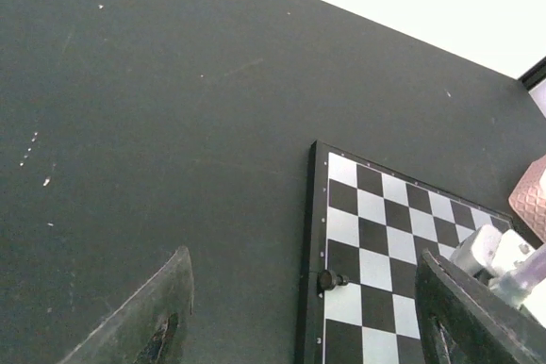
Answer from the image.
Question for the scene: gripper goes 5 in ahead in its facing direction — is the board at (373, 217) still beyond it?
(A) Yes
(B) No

A

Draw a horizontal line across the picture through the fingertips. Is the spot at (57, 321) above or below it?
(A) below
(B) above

A

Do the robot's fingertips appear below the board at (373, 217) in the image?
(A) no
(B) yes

B

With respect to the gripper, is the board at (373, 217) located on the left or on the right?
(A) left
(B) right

B

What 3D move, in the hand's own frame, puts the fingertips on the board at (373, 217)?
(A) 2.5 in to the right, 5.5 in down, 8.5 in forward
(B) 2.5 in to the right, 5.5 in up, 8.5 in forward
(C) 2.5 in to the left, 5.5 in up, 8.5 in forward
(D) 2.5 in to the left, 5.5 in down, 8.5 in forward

A

